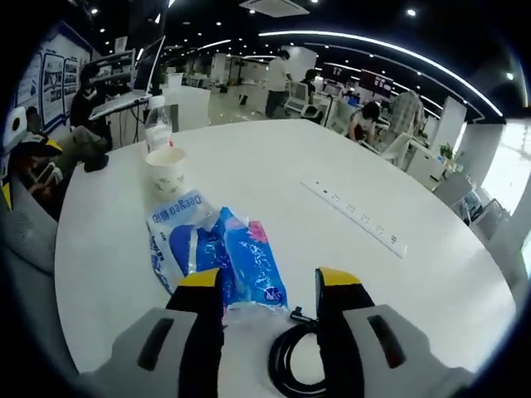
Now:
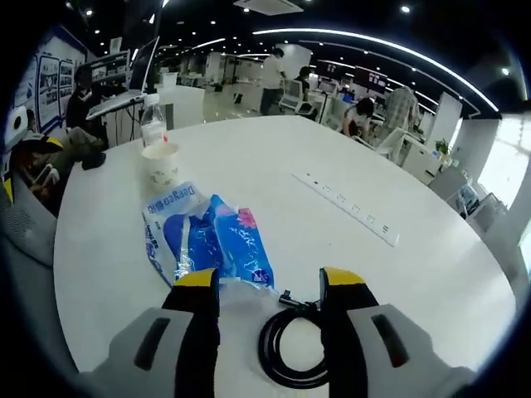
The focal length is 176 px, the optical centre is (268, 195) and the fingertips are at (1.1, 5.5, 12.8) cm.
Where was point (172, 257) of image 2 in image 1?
[180, 272]
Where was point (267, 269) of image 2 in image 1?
[280, 286]
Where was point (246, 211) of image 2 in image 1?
[256, 224]
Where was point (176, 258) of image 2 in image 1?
[183, 273]
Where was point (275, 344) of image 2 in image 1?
[285, 360]
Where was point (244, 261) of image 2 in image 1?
[255, 278]
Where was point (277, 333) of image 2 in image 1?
[288, 350]
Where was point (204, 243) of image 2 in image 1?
[213, 258]
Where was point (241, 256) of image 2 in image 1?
[252, 273]
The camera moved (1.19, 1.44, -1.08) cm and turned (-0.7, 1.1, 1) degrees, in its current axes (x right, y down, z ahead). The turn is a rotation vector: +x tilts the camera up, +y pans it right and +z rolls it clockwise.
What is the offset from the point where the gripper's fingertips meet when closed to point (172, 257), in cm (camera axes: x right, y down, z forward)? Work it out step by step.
Same point in image 1: (180, 272)
Lens distortion: too large to triangulate
Depth ≈ 19.9 cm
Right of the camera ≈ -12.8 cm
Down from the camera ≈ 8.2 cm
Offset = (right, down, depth) − fingertips = (-12.8, 8.2, 19.9) − (1.1, 5.5, 12.8) = (-13.9, 2.7, 7.1) cm
Between the fingers? no
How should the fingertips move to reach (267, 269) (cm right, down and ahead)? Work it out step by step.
Same point in image 1: (280, 286)
Lens distortion: too large to triangulate
Depth ≈ 18.3 cm
Right of the camera ≈ -0.1 cm
Down from the camera ≈ 8.1 cm
Offset = (right, down, depth) − fingertips = (-0.1, 8.1, 18.3) − (1.1, 5.5, 12.8) = (-1.2, 2.6, 5.5) cm
Between the fingers? no
